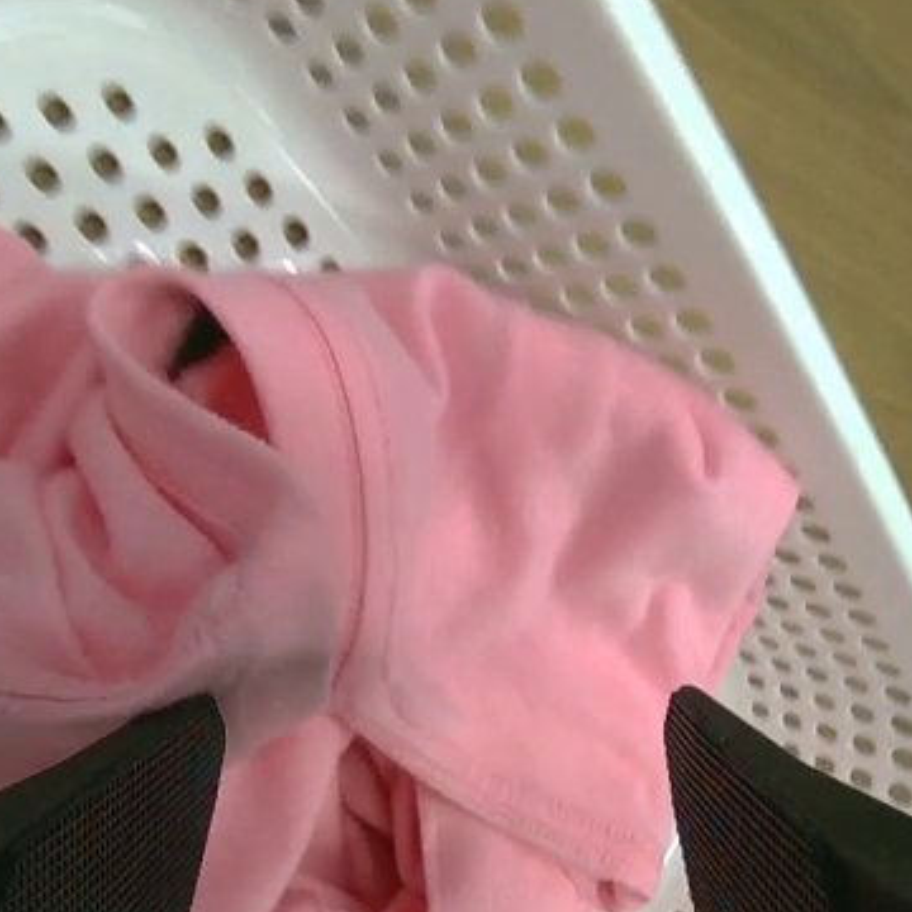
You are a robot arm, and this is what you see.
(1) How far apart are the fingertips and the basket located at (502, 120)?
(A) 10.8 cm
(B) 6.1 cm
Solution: A
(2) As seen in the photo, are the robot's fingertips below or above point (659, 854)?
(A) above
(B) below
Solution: A
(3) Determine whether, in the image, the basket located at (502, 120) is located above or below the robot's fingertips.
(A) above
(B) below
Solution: A
